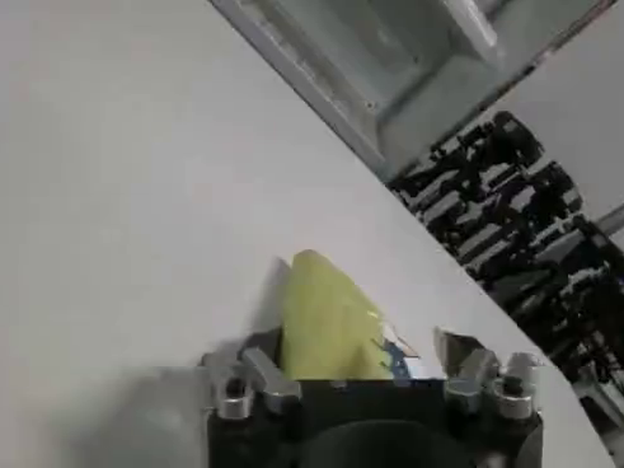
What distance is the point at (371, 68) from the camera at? 1.29 metres
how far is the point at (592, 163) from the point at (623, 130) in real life 0.15 metres
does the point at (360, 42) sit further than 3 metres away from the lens no
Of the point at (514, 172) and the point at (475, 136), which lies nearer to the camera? the point at (514, 172)
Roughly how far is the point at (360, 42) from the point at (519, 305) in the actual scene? 1.00 metres
